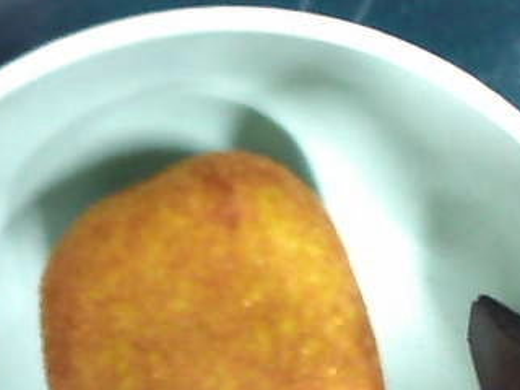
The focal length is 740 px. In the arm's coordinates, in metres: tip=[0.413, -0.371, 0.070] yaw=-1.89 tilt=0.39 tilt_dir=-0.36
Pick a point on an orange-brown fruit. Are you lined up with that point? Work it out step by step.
Orange-brown fruit: pixel (212, 356)
Spot straight below the gripper: (237, 320)
Error right in the image: about -0.003 m
Error up in the image: about -0.002 m
Image right, in the arm's axes = (cos(yaw), sin(yaw)) = (cos(-1.89), sin(-1.89)) = (-0.314, -0.949)
Image up, in the arm's axes = (-sin(yaw), cos(yaw)) = (0.949, -0.314)
Move = error right * image right + error up * image up = -0.003 * (-0.314, -0.949) + (-0.002) * (0.949, -0.314) = (-0.001, 0.003) m
Target = tip + move = (0.413, -0.371) + (-0.001, 0.003) = (0.412, -0.368) m
Distance to move = sqrt((-0.001)^2 + 0.003^2) = 0.003 m
Lined up (within 0.02 m)? 0.003 < 0.02, so yes
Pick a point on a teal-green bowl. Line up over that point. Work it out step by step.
Teal-green bowl: pixel (480, 194)
Spot straight below the gripper: (237, 320)
Error right in the image: about 0.041 m
Error up in the image: about 0.021 m
Image right, in the arm's axes = (cos(yaw), sin(yaw)) = (cos(-1.89), sin(-1.89)) = (-0.314, -0.949)
Image up, in the arm's axes = (-sin(yaw), cos(yaw)) = (0.949, -0.314)
Move = error right * image right + error up * image up = 0.041 * (-0.314, -0.949) + 0.021 * (0.949, -0.314) = (0.007, -0.046) m
Target = tip + move = (0.413, -0.371) + (0.007, -0.046) = (0.420, -0.417) m
Distance to move = sqrt(0.007^2 + (-0.046)^2) = 0.047 m
Lined up before moving (within 0.02 m)? 0.047 >= 0.02, so no
